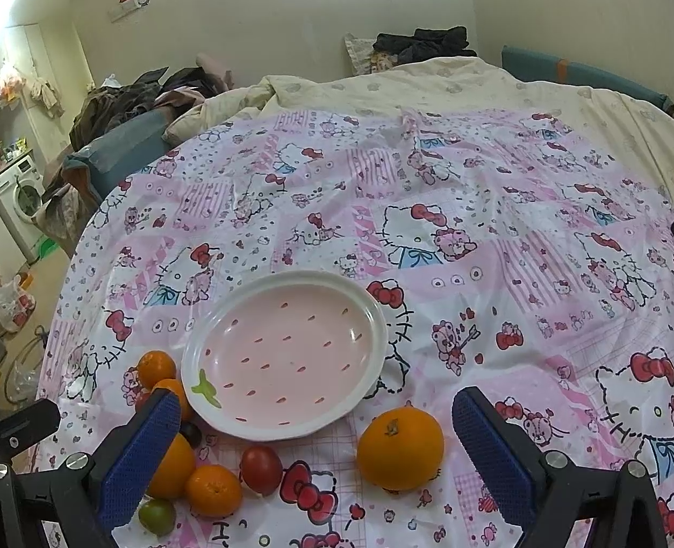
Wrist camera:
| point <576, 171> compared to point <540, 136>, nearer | Point <576, 171>. |
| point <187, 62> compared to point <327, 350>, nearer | Point <327, 350>. |
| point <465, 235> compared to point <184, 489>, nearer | Point <184, 489>. |
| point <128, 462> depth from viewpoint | 6.5 centimetres. |
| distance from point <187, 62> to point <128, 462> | 171.9 centimetres. |
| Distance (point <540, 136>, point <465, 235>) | 46.8 centimetres. |
